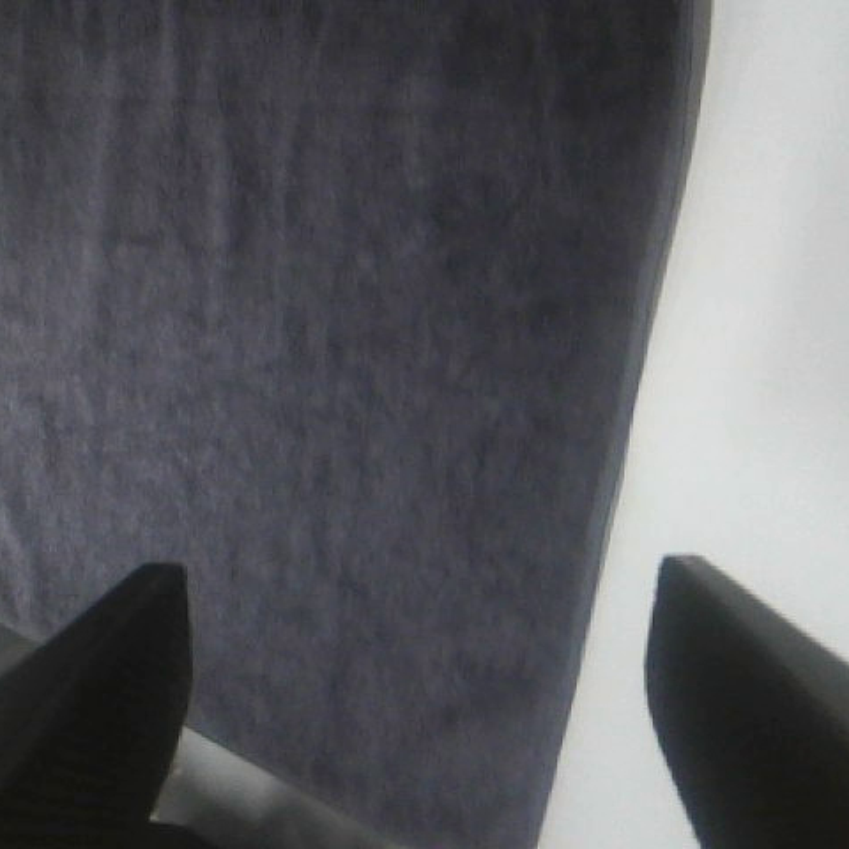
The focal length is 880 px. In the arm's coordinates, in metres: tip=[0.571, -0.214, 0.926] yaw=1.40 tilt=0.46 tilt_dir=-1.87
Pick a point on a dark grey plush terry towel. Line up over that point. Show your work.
Dark grey plush terry towel: at (313, 264)
Where the gripper would land: (664, 334)
Gap right in the picture ≈ -0.133 m
Gap up in the picture ≈ 0.011 m
Picture right, in the arm's axes = (cos(yaw), sin(yaw)) = (cos(1.40), sin(1.40)) = (0.170, 0.985)
Picture up, in the arm's axes = (-sin(yaw), cos(yaw)) = (-0.985, 0.170)
Move = gap right × picture right + gap up × picture up = -0.133 × (0.170, 0.985) + 0.011 × (-0.985, 0.170) = (-0.033, -0.129) m
New position = tip + move = (0.571, -0.214) + (-0.033, -0.129) = (0.538, -0.343) m
Distance to move = √((-0.033)² + (-0.129)²) = 0.133 m
Lined up before moving (within 0.02 m)? 0.133 ≥ 0.02, so no
